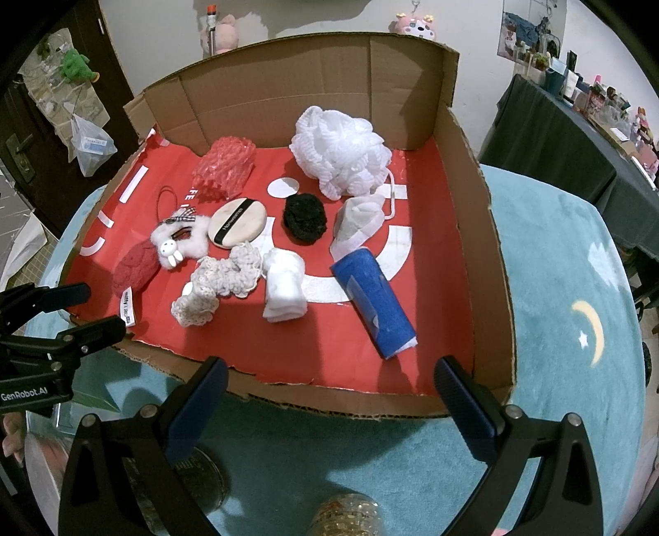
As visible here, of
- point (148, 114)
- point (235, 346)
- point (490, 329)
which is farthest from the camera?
point (148, 114)

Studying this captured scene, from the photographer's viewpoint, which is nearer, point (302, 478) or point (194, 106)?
point (302, 478)

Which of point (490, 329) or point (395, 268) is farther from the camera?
point (395, 268)

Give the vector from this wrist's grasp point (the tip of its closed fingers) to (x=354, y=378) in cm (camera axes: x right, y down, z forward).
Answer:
(1.4, 2.1, 2.1)

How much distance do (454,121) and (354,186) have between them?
0.104m

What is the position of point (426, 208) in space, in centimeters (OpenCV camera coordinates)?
(8.3, -6.7, 20.0)

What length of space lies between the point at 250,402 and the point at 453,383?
0.128 metres

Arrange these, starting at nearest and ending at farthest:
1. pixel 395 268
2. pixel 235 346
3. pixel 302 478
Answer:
pixel 302 478 < pixel 235 346 < pixel 395 268

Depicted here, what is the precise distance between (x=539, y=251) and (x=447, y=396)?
0.201 m

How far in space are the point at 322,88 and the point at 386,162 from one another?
4.31 inches

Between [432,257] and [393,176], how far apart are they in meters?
0.104

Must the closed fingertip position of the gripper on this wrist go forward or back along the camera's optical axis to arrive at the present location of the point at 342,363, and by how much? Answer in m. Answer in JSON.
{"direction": "forward", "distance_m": 0.026}

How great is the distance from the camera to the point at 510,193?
222mm

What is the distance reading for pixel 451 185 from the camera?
6.94 inches

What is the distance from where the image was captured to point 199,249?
193mm

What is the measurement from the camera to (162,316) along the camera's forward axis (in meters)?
0.179

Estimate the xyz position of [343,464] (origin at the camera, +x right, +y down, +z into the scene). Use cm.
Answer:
(0.8, 11.1, 12.9)

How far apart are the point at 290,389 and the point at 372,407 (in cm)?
4.7

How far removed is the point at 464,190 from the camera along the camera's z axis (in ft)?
0.489

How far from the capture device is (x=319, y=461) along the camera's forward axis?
131 millimetres

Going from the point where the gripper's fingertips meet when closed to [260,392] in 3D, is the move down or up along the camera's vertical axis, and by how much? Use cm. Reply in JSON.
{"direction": "down", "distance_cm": 1.9}

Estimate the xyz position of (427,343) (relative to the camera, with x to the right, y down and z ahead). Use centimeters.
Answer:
(6.3, 3.7, 15.4)

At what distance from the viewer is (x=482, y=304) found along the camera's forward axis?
11.7 cm

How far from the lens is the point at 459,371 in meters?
0.087

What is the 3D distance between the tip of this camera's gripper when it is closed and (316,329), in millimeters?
40

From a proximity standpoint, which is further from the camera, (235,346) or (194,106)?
(194,106)

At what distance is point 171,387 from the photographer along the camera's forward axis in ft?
0.516
